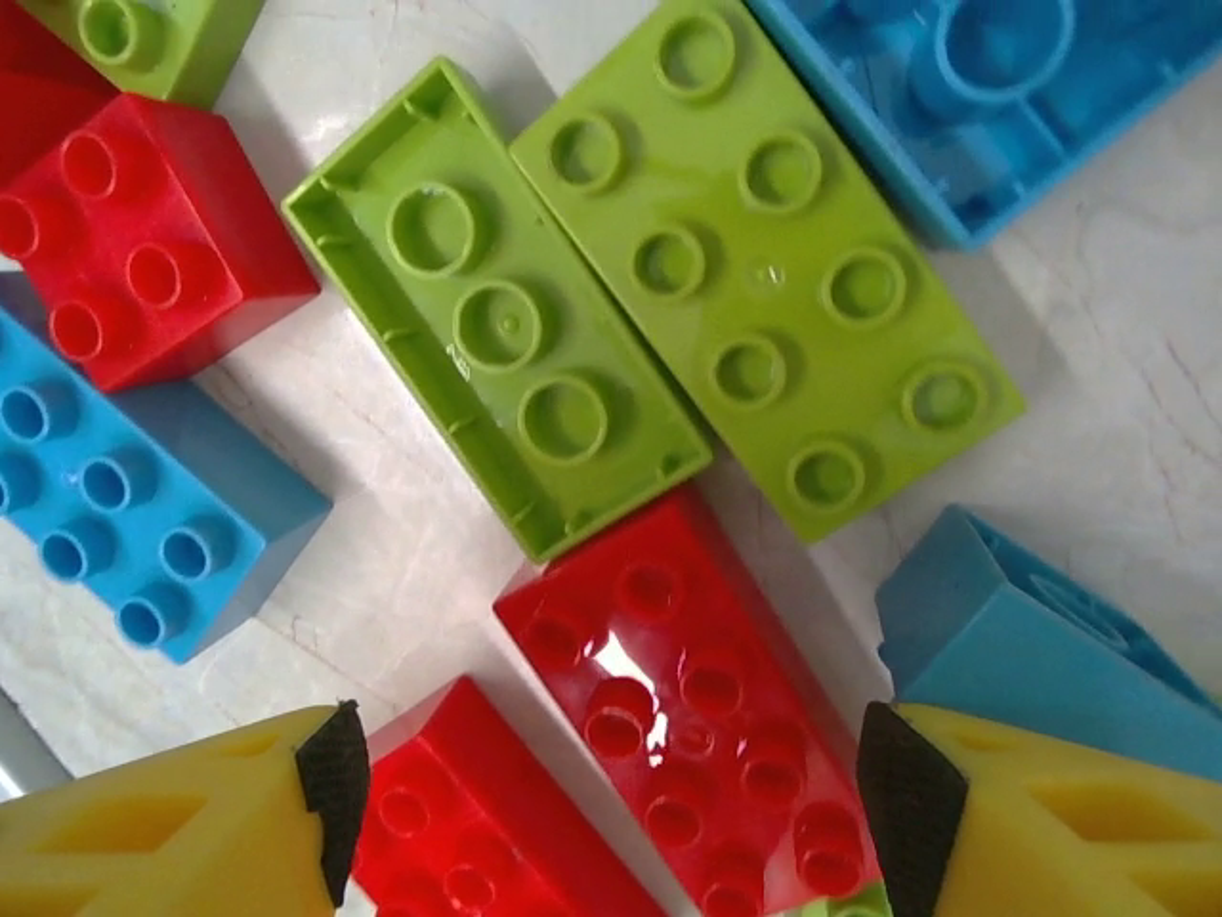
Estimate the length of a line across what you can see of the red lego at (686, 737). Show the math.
True size ≈ 3.4 cm
Opposite edges: (614, 784), (804, 663)
Apparent size = sqrt((804 - 614)^2 + (784 - 663)^2) = 225 px
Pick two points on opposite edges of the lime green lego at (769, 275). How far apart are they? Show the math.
True size ≈ 6.1 cm
Opposite edges: (610, 55), (914, 477)
Apparent size = sqrt((914 - 610)^2 + (477 - 55)^2) = 520 px
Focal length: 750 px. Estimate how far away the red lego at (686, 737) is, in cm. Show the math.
Distance from the camera = focal length * true size / apparent size = 750 * 3.4 / 225 = 11.3 cm
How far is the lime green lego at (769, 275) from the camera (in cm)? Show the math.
Distance from the camera = focal length * true size / apparent size = 750 * 6.1 / 520 = 8.8 cm
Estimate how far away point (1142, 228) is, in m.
0.10
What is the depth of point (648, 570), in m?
0.10
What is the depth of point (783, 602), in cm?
11.9
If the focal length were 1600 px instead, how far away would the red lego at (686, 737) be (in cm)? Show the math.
Distance from the camera = focal length * true size / apparent size = 1600 * 3.4 / 225 = 24.2 cm
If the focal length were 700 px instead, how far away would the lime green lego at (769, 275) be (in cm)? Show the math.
Distance from the camera = focal length * true size / apparent size = 700 * 6.1 / 520 = 8.2 cm
